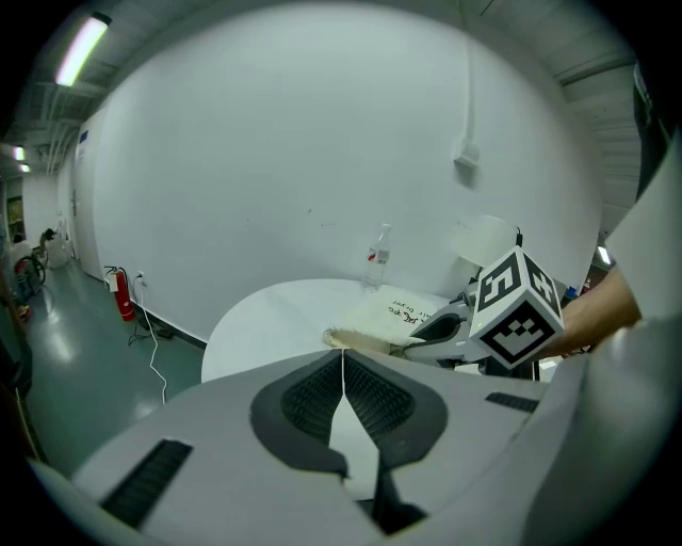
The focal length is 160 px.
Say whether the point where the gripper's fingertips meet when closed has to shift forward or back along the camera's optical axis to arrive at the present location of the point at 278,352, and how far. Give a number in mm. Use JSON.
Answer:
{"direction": "forward", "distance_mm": 139}

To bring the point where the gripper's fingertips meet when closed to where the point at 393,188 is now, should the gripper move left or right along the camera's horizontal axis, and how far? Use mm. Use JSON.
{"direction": "right", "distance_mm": 174}

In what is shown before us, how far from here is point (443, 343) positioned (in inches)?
6.73

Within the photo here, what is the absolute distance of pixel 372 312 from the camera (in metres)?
0.326

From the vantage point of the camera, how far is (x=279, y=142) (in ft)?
1.536

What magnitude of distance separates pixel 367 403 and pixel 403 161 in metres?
0.652

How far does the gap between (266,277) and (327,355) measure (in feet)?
2.054

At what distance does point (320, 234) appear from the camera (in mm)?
580

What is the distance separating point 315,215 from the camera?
1.834 ft

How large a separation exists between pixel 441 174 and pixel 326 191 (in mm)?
433

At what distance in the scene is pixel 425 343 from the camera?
194 millimetres

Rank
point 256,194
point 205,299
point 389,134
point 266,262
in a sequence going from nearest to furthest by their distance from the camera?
1. point 389,134
2. point 256,194
3. point 266,262
4. point 205,299

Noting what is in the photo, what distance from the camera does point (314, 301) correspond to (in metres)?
0.422

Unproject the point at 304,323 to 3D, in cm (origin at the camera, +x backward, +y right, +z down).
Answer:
(-33.3, -8.2, 11.0)

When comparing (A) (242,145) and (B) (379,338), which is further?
(A) (242,145)

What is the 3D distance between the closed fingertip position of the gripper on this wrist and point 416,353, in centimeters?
13.8

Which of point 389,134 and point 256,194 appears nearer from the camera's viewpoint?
point 389,134

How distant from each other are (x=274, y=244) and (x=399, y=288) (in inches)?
20.93

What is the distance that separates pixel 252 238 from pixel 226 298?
35.0cm

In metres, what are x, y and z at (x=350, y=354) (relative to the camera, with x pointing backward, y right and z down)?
(-0.099, 0.005, 0.054)

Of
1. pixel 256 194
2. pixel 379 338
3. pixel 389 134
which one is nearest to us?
pixel 379 338

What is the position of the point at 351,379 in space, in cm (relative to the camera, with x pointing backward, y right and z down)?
(-9.2, 0.6, 6.8)

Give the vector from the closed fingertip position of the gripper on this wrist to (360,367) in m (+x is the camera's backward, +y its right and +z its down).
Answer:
(0.026, 0.002, 0.001)

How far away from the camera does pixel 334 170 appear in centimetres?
50.3

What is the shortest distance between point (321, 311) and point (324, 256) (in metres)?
0.273

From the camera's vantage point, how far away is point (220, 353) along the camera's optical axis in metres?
0.207
